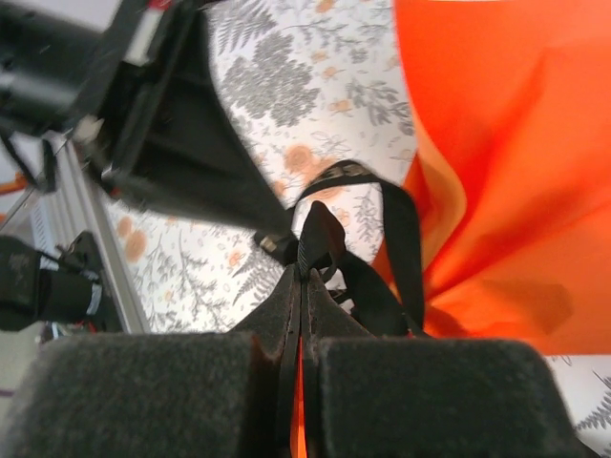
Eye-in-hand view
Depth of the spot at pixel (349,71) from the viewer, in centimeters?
37.7 centimeters.
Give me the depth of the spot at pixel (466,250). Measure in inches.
9.0 inches.
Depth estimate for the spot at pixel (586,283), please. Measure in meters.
0.178 meters.
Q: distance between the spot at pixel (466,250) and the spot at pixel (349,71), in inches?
9.2 inches.
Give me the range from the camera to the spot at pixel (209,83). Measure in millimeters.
184 millimeters.
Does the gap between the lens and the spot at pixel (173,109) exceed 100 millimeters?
Yes.
